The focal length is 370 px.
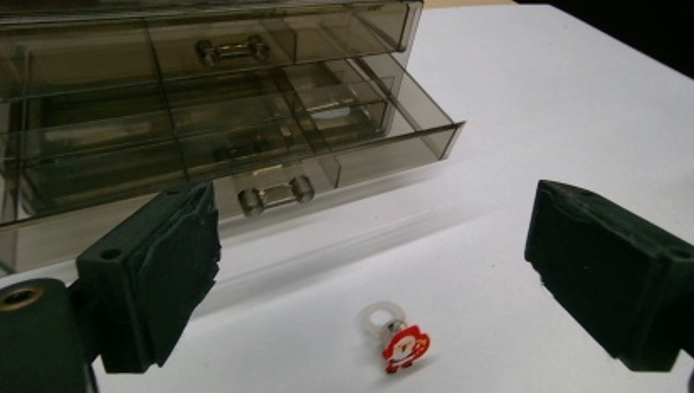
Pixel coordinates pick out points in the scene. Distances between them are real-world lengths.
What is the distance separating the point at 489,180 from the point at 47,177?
27.7cm

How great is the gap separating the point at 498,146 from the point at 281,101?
184 millimetres

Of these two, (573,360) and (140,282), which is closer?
(140,282)

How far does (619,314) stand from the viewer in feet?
0.230

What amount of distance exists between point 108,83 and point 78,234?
7.3 cm

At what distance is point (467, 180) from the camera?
26.8 cm

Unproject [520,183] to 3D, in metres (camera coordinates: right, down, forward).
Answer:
(0.131, -0.009, 0.273)

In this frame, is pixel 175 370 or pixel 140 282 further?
pixel 175 370

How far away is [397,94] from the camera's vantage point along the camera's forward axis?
0.810 feet

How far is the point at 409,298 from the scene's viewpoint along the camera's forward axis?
19.9 centimetres

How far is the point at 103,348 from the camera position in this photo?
6.6cm

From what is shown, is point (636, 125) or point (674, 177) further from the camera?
point (636, 125)

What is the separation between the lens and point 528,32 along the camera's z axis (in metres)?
0.489

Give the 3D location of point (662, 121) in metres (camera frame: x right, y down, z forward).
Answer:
(0.328, -0.078, 0.372)

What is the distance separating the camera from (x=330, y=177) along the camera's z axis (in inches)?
7.42

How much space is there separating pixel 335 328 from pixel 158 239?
0.424ft

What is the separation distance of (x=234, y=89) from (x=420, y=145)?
0.120m

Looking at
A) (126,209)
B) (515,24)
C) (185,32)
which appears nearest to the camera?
(126,209)

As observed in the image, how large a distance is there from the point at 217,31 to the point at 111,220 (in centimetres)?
10.0

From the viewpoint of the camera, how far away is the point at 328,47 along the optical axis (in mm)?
211

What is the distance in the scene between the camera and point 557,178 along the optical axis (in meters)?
0.283

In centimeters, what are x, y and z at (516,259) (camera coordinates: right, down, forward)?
(10.6, 3.9, 22.6)

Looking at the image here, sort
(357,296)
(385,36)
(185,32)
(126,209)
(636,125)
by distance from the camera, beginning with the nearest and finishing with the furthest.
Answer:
(126,209)
(185,32)
(357,296)
(385,36)
(636,125)
